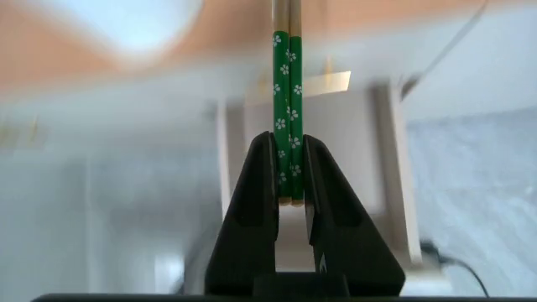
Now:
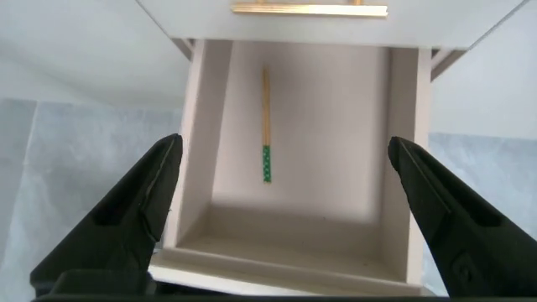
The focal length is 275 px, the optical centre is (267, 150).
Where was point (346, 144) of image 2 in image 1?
[350, 153]
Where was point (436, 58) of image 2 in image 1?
[402, 82]
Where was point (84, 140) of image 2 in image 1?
[131, 181]
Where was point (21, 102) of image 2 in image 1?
[76, 161]
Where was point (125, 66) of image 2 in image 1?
[165, 129]
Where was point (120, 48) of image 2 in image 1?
[163, 121]
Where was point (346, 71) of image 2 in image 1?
[338, 95]
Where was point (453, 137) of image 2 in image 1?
[449, 119]
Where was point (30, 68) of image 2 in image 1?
[92, 141]
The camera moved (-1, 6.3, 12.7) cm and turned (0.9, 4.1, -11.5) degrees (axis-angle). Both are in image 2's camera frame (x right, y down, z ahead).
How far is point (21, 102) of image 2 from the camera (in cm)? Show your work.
Match in image 1: (76, 161)
Lens distortion: small
Without the rotation = (76, 161) rotated by (-0.9, -4.1, 11.5) degrees = (47, 124)
Shift in x = 47 - 21 = 26 px
Pixels from centre = 47 - 267 = -220 px
Depth = (focal length · move right - pixels from centre · move ahead) / shift = (275 · (-1) - (-220) · 12.7) / 26 = (-275 - (-2794)) / 26 = 2519 / 26 = 96.9 cm
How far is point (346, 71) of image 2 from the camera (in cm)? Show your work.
Match in image 1: (338, 95)
Lens distortion: small
Without the rotation = (338, 95) rotated by (-0.9, -4.1, 11.5) degrees = (326, 113)
Shift in y = 113 - 71 = 42 px
Pixels from centre = 113 - 150 = -37 px
Depth = (focal length · move down - pixels from centre · move ahead) / shift = (275 · 6.3 - (-37) · 12.7) / 42 = (1732.5 - (-469.9)) / 42 = 2202.4 / 42 = 52.4 cm
